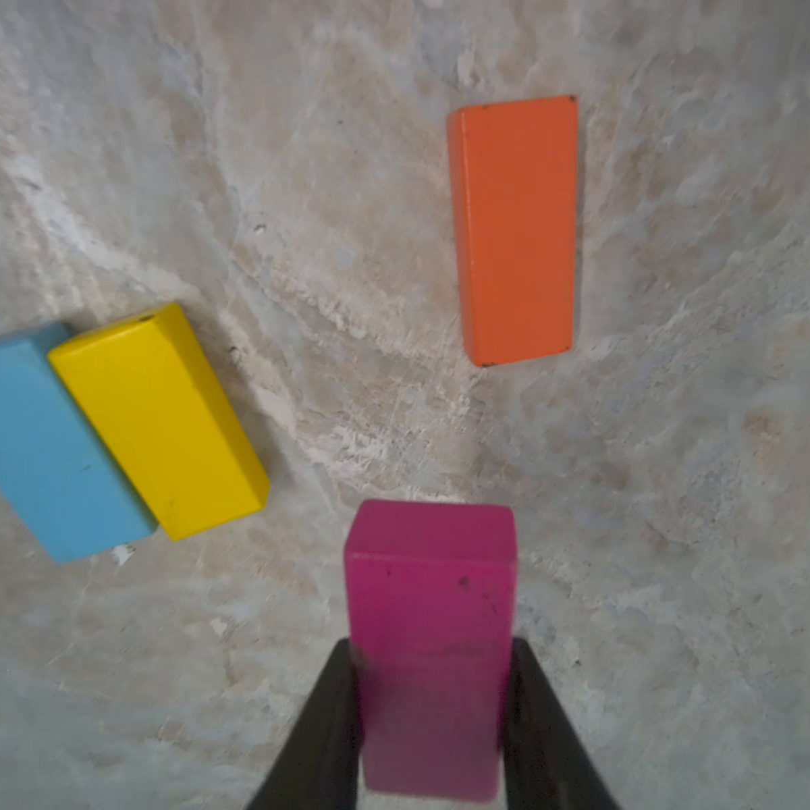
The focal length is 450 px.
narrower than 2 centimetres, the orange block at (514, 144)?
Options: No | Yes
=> No
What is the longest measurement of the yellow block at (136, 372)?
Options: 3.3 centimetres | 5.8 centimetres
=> 5.8 centimetres
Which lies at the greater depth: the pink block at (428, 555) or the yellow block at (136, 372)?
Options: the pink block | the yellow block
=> the yellow block
